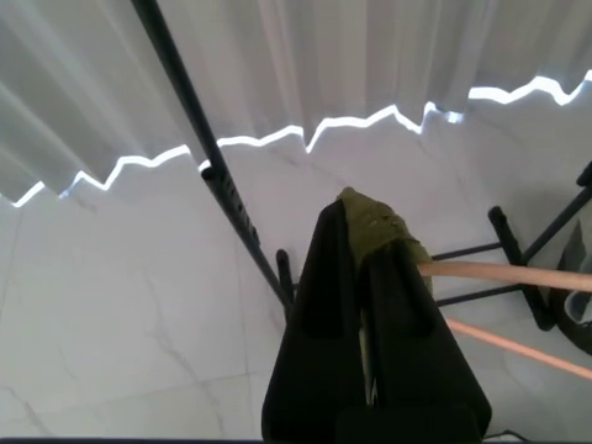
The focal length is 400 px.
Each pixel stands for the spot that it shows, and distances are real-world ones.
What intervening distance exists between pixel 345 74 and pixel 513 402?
1.116 m

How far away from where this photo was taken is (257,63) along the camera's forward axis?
127.1 centimetres

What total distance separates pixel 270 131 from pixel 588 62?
1207 mm

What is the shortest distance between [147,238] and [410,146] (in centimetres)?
100.2

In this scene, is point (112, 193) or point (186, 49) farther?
point (112, 193)

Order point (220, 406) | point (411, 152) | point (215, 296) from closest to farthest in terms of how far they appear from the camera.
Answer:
point (220, 406)
point (215, 296)
point (411, 152)

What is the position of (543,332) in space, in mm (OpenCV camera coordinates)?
(716, 319, 1110)

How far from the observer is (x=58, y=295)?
4.422 feet

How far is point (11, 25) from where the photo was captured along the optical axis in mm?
1067

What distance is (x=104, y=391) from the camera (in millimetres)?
1188

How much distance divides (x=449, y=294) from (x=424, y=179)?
1.383ft

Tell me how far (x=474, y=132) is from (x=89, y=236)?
145.0 cm

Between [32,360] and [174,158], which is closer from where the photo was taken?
[32,360]

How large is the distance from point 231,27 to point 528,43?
0.987m

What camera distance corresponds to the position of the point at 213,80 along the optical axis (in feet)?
4.286

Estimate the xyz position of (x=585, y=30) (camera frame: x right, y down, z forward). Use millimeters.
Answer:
(973, -646, 1285)

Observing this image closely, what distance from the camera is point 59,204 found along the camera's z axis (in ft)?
5.009

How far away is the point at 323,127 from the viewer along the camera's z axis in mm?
1537

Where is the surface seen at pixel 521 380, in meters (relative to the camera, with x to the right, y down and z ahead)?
(0.621, 0.437, 1.061)

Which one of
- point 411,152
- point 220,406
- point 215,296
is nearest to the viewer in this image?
point 220,406

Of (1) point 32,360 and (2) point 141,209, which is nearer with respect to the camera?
(1) point 32,360

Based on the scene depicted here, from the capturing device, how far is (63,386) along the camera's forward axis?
1208 mm

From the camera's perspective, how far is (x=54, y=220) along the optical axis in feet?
4.905
